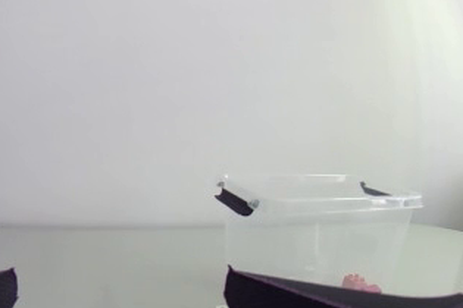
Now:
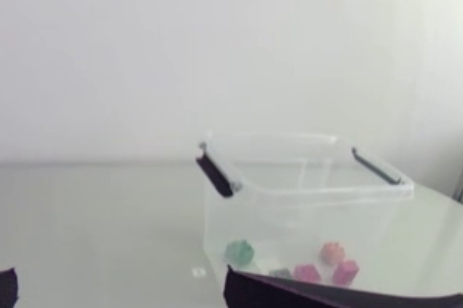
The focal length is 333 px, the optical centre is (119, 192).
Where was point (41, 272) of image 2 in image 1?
out of view
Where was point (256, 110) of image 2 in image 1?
[269, 171]
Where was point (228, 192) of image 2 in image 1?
[247, 212]
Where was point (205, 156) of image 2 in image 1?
[223, 191]
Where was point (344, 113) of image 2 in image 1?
[353, 167]
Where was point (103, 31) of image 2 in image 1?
[125, 100]
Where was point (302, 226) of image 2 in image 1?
[319, 241]
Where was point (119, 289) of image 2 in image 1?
out of view
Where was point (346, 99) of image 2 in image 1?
[353, 153]
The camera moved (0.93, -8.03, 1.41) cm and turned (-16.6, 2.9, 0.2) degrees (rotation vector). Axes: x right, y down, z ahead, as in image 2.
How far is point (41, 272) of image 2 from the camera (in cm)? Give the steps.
In image 1: out of view, so can't triangulate
Depth ≈ 45.5 cm
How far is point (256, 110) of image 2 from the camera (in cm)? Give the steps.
In image 1: (269, 171)
Lens distortion: too large to triangulate
Depth ≈ 74.5 cm
